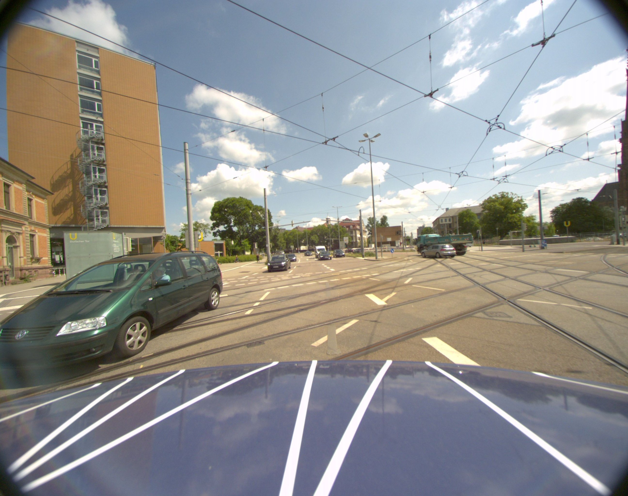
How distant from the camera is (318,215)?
28.5 meters

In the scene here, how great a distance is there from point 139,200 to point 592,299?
172ft

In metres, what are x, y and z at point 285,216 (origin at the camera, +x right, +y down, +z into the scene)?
(-4.00, -4.65, 30.01)

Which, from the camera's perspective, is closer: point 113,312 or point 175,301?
point 113,312

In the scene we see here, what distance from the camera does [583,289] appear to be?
7.49 m

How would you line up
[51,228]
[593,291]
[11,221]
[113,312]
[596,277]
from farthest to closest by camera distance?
[51,228] → [11,221] → [596,277] → [593,291] → [113,312]

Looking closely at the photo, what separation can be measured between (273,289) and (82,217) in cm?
4415

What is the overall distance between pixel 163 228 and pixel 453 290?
47.9 m

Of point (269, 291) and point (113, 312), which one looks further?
point (269, 291)

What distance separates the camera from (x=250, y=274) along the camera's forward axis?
70.4 ft

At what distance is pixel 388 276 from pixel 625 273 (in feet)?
33.8

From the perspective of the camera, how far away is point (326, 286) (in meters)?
10.6

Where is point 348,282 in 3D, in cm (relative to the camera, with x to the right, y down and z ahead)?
(173, 167, 1162)

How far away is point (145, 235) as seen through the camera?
132ft

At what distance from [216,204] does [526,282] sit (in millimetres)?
72995

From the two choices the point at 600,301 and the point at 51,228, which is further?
the point at 51,228

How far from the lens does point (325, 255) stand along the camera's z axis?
1515 inches

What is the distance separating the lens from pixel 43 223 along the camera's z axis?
26.7 metres

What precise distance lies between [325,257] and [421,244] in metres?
14.1

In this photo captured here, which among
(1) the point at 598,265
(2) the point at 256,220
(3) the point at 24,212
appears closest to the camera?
(1) the point at 598,265

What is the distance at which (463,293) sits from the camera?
25.0 feet

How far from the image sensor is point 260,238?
66.2 m

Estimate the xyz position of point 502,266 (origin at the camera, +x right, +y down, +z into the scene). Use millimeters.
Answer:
(13102, 1134, 15446)
